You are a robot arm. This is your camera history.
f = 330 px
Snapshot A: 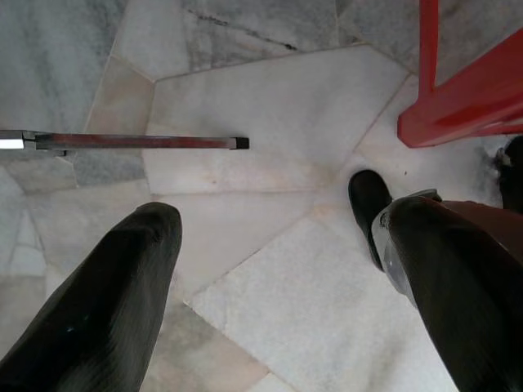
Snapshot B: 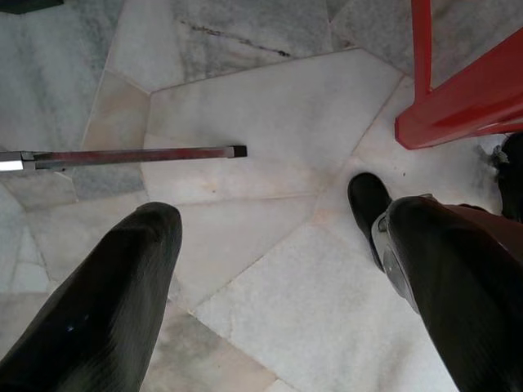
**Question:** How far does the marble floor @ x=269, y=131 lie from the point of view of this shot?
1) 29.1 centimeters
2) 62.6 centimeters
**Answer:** 2)

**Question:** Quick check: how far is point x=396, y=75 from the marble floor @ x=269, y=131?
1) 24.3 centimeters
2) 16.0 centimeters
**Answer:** 1)

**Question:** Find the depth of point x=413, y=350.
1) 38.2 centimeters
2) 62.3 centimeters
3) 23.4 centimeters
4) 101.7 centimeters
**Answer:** 2)

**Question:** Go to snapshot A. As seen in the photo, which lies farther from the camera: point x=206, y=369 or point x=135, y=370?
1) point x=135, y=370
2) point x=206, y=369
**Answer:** 2)

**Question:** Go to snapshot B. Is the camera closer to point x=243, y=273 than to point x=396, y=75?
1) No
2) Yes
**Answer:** 1)

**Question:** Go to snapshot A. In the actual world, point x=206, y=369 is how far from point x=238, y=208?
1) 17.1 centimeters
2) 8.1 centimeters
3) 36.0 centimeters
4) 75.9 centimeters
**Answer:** 3)

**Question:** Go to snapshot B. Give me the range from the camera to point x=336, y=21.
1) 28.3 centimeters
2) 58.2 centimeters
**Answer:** 2)

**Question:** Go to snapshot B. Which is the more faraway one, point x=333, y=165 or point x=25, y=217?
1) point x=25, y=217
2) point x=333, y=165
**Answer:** 1)

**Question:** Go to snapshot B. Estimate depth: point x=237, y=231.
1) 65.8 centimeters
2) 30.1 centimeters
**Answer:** 1)

